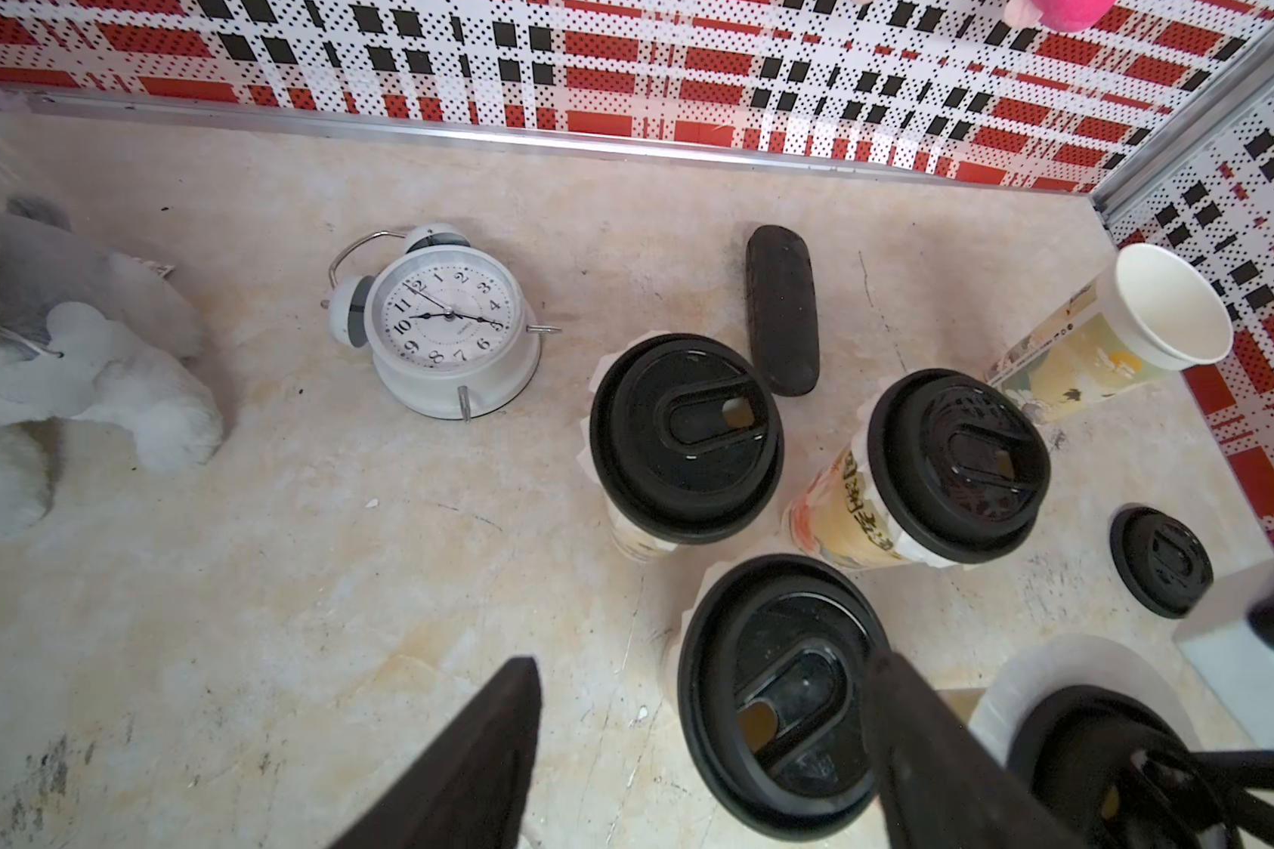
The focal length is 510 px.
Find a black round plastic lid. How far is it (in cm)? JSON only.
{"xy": [687, 443], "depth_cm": 21.2}
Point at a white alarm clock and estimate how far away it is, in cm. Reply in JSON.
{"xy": [440, 314], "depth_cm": 36.2}
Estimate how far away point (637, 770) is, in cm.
31.5
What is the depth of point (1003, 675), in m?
0.204
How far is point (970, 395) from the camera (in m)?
0.248
